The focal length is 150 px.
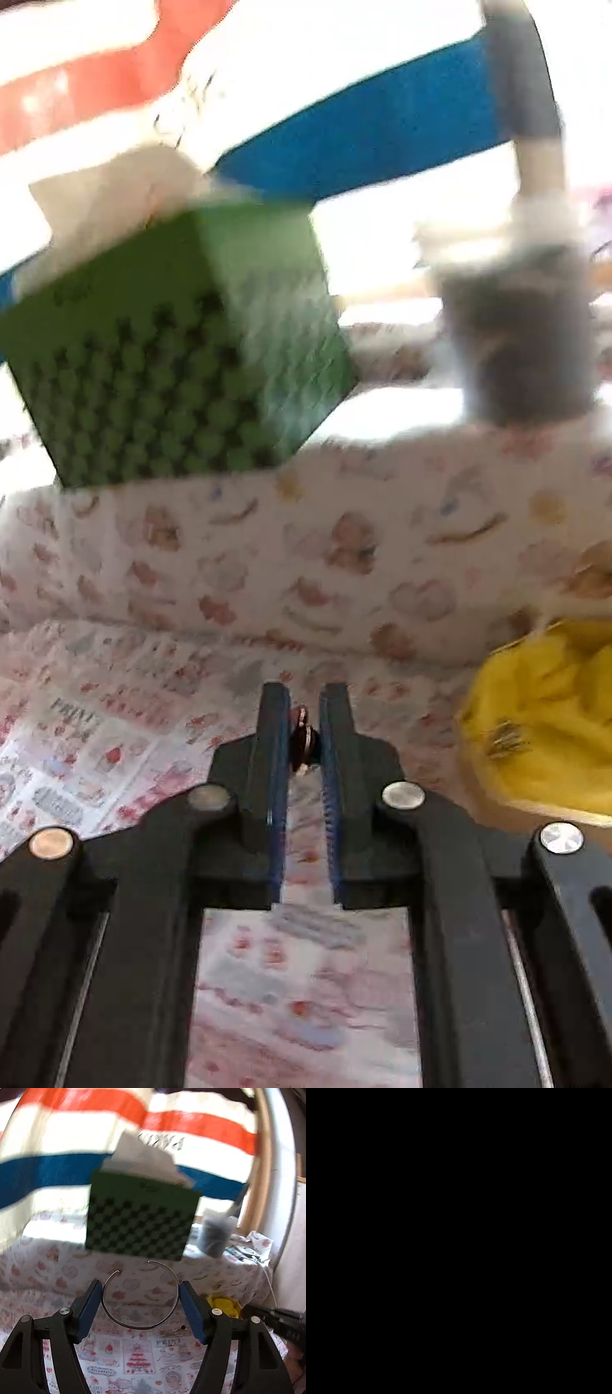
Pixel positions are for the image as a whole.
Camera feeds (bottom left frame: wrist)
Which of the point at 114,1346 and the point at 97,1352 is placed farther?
the point at 114,1346

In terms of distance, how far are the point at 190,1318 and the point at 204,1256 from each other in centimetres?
23.2

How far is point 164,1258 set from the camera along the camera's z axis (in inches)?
10.10

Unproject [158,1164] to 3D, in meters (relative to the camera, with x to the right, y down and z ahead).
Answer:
(0.011, -0.118, 0.199)

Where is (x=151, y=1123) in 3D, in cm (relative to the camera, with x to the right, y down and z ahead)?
(0.4, -28.5, 26.3)

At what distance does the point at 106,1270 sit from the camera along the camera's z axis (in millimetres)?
267

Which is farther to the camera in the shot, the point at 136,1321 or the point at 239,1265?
the point at 239,1265

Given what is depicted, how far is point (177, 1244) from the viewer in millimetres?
249

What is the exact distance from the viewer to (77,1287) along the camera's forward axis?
269 millimetres

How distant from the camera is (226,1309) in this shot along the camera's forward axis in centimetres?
31.1

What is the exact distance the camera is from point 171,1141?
0.26 m

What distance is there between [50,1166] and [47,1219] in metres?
0.14

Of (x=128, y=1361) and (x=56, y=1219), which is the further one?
(x=56, y=1219)

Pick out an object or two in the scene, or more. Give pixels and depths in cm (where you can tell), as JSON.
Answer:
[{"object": "thin silver open bangle", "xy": [140, 1326]}, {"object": "striped towel", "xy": [57, 1165], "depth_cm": 17.7}, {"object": "silver chain", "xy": [174, 1333]}]

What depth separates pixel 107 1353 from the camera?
17.2 centimetres

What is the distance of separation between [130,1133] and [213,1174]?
0.20m

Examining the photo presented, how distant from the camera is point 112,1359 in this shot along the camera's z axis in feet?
0.54

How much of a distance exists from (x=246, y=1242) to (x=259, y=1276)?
13.6cm
